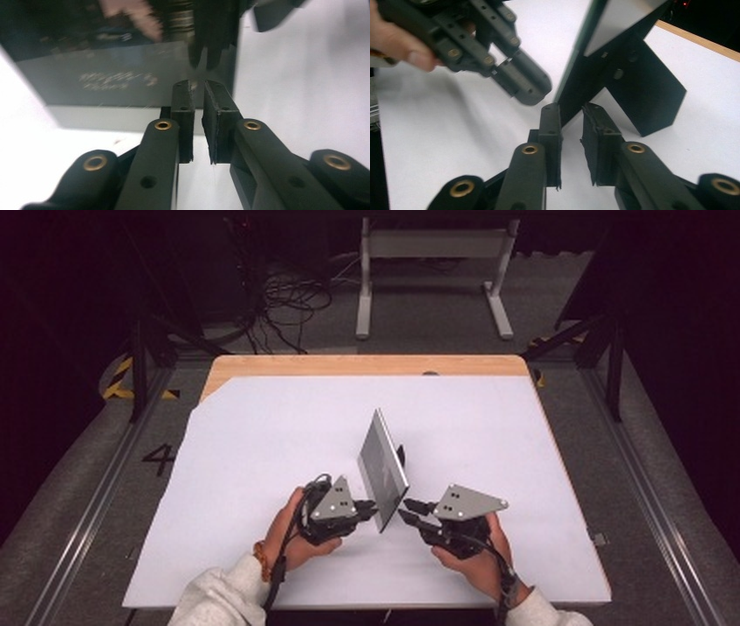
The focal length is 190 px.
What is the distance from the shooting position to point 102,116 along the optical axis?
16.5 centimetres

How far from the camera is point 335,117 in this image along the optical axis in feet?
0.508

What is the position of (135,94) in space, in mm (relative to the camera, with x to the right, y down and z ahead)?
(-38, -8, 145)

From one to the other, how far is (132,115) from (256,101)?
0.112 meters

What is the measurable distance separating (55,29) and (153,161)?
4.47 inches

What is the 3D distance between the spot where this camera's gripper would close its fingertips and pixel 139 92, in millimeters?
53

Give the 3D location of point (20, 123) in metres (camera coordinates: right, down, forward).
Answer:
(-0.168, 0.018, 0.192)

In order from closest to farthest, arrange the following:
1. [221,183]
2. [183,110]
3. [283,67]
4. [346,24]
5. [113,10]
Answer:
[183,110] < [113,10] < [221,183] < [283,67] < [346,24]

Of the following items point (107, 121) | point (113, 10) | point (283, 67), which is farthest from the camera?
point (283, 67)

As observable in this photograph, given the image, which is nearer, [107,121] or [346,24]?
[107,121]

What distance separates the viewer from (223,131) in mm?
81

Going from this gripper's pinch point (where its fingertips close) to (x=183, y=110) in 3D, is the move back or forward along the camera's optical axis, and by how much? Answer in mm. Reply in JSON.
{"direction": "back", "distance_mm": 30}

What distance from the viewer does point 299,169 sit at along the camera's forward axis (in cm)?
5.3

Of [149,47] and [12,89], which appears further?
[12,89]

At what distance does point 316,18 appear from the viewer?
0.739 ft

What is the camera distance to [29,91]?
0.708 ft

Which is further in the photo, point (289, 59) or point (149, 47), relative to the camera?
point (289, 59)

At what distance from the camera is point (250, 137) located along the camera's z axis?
0.067 metres

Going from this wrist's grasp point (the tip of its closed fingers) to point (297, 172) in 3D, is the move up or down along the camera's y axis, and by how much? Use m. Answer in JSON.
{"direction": "down", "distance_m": 0.023}

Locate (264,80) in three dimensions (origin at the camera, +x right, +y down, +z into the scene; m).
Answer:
(0.078, -0.024, 0.184)

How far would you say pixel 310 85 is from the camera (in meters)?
0.175

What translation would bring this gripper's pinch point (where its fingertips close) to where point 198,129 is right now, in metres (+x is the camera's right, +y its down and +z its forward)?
(0.007, 0.026, 0.054)

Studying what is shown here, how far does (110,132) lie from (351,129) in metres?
0.202

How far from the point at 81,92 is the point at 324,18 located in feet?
0.904

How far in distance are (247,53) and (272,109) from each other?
74 mm

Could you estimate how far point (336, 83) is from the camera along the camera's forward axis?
0.173 meters

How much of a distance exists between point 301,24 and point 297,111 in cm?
12.4
